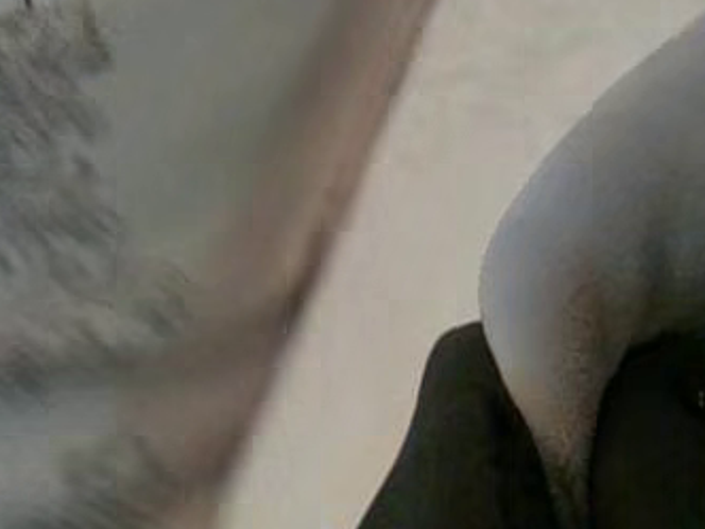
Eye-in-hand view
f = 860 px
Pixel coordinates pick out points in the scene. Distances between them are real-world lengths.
how far away is point (18, 171) from point (491, 96) It comes to 0.316 meters.
how far point (508, 430) from point (582, 49) Roughly 0.430 meters.
Point (582, 49): less than 1 meter from camera? Yes
Point (540, 336) is how far from the camera? The depth is 0.073 meters.
So how far away from us is point (521, 26) in this picture? It's roughly 0.524 meters from the lens.
So how far away from us is point (18, 171) in this picture? That's 0.601 meters.
Estimate the distance between the camera and point (508, 430). The camera is 0.068 meters from point (508, 430).
What's the distance from my viewpoint to point (510, 32)? I'd estimate 0.531 meters.
